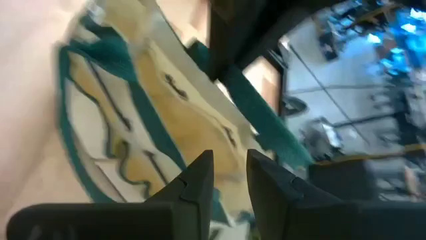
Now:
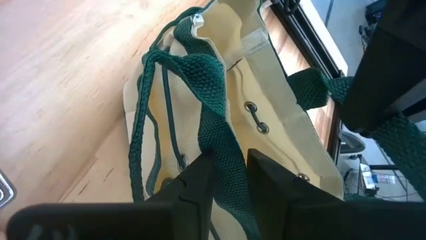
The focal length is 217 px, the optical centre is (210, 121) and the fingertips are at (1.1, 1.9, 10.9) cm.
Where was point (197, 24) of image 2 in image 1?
[100, 15]
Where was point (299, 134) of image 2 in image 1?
[211, 95]
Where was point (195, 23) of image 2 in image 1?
[98, 15]
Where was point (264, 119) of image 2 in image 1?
[181, 87]
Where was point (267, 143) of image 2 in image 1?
[191, 107]
